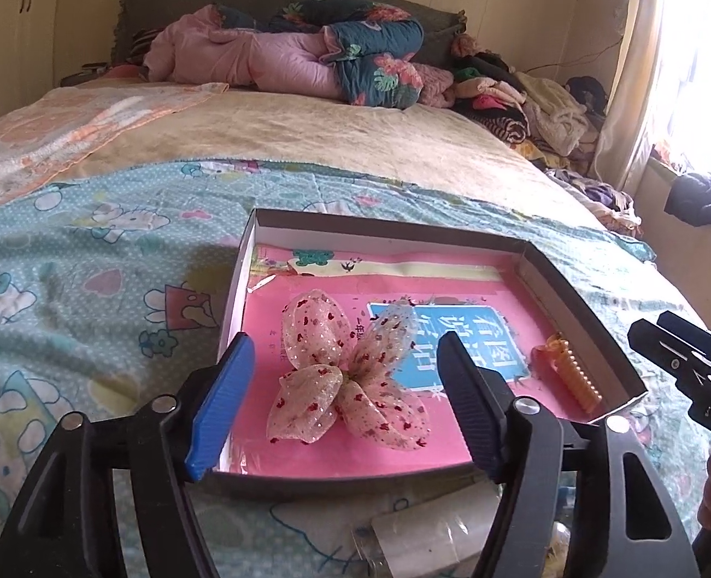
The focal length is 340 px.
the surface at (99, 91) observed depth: 83 centimeters
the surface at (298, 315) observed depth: 19 centimeters
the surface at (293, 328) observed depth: 18 centimeters
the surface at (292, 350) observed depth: 18 centimeters
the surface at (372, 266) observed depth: 31 centimeters
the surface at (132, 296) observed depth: 21 centimeters
